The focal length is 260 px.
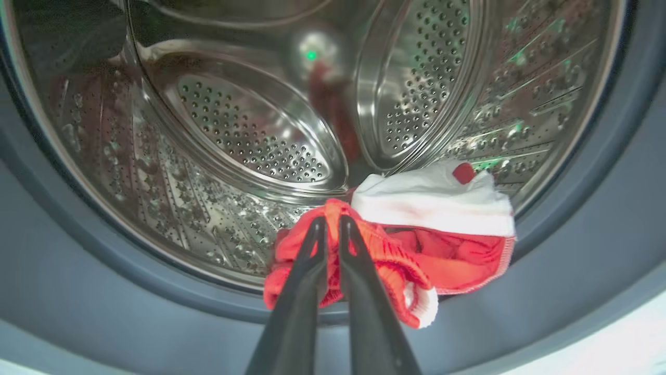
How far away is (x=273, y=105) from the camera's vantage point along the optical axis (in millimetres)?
385

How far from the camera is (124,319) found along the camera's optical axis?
0.129m

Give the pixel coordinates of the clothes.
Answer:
(447, 250)

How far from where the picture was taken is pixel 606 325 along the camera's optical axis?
12.2 centimetres

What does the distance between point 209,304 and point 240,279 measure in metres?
0.037

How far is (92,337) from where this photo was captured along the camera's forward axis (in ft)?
0.366

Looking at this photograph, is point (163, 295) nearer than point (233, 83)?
Yes

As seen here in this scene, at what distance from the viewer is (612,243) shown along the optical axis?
0.409 feet

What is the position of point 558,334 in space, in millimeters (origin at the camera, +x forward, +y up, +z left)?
(138, -87, -130)

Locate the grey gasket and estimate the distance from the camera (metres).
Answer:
(78, 297), 0.112 metres

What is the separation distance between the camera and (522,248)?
6.89 inches

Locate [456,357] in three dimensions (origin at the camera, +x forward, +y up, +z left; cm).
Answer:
(16.8, -11.8, -8.4)

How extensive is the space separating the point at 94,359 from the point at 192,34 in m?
0.333

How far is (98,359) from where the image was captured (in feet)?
0.362

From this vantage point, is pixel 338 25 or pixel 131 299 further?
pixel 338 25

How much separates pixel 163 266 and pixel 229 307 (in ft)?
0.187

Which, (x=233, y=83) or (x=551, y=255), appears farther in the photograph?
(x=233, y=83)

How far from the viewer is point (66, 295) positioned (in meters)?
0.107

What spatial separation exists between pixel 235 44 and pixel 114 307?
316mm
